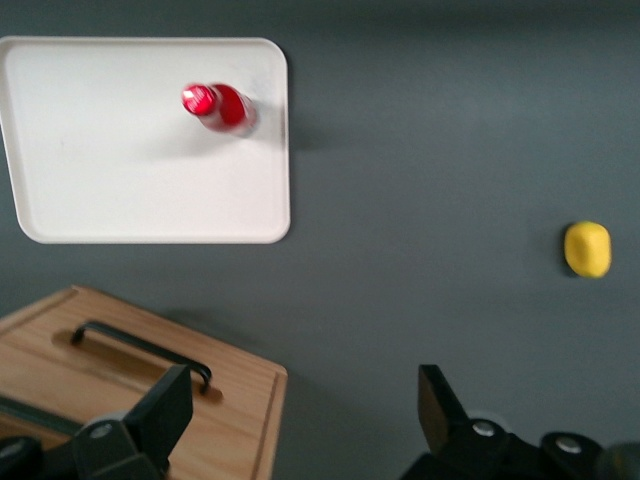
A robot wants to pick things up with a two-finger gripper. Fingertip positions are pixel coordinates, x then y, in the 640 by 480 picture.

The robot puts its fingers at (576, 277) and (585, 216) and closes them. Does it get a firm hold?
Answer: Yes

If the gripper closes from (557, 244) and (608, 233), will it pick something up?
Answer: Yes

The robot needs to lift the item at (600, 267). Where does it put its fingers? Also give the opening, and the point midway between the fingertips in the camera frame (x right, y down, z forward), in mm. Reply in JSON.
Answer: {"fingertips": [[572, 276], [590, 217]], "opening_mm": 88, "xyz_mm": [369, 11, 549]}

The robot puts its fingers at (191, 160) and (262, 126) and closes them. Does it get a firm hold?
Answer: No

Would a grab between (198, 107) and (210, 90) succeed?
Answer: No

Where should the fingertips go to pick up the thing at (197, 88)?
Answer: [[204, 132], [223, 80]]

